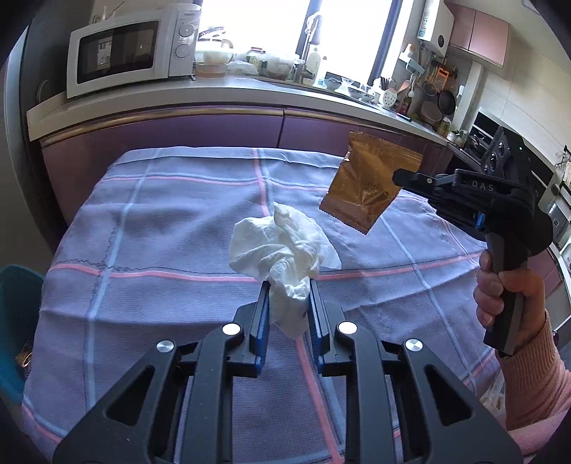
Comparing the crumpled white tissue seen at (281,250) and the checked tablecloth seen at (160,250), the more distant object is the checked tablecloth.
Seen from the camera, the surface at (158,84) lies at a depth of 43.6 centimeters.
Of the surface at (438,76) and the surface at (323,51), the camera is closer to the surface at (323,51).
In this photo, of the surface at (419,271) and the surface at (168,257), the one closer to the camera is the surface at (168,257).
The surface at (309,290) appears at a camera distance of 10.8 centimeters.
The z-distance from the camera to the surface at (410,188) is 19.2 centimeters.
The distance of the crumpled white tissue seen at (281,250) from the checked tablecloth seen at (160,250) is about 12.7 centimeters.
